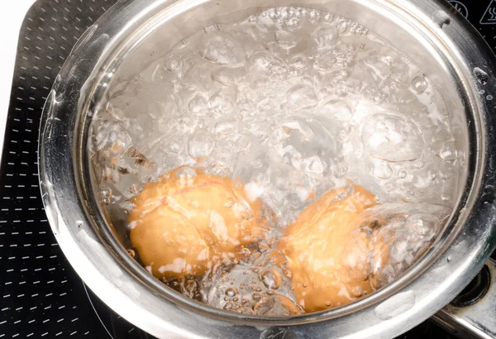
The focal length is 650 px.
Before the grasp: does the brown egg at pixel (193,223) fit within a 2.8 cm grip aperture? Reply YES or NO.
NO
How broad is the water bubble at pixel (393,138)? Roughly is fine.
3 cm wide.
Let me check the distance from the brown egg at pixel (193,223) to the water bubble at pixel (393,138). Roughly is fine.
Around 9 cm, point to point.
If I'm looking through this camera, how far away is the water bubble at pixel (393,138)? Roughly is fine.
Around 28 cm.
